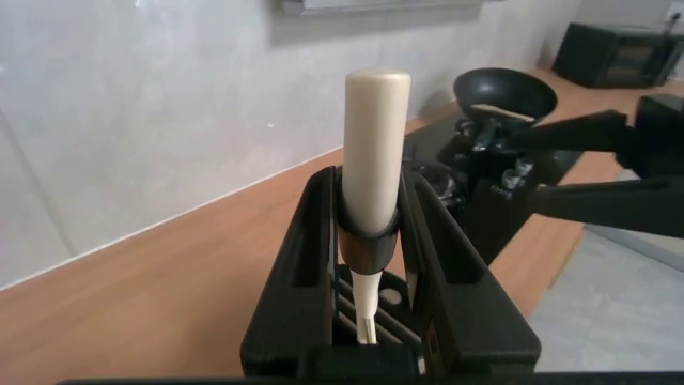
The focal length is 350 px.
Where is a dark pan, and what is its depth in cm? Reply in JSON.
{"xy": [504, 94], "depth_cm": 106.0}
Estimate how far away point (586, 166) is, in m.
0.901
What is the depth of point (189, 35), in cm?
58.6
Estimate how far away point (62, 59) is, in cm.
47.8
